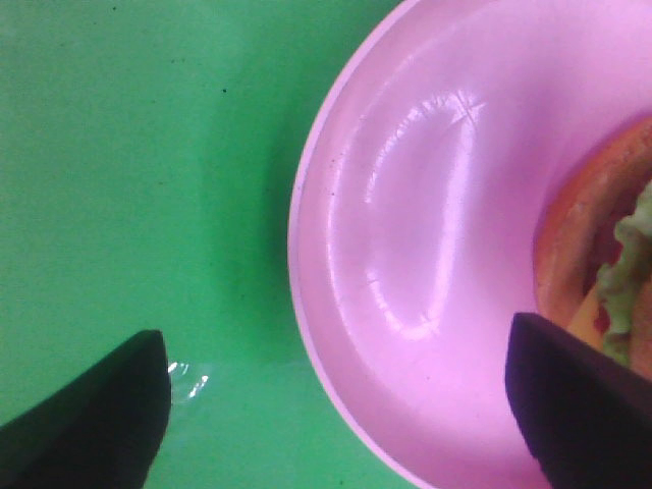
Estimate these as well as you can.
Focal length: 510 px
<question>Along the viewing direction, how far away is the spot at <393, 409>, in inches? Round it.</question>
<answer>8 inches</answer>
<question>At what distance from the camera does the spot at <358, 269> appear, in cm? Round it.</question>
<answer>19 centimeters</answer>
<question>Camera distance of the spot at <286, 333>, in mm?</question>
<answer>191 millimeters</answer>
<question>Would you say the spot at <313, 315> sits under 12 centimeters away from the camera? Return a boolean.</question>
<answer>False</answer>
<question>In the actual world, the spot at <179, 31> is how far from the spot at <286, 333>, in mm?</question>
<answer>112 millimeters</answer>
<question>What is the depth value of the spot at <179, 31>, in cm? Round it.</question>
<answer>17 centimeters</answer>
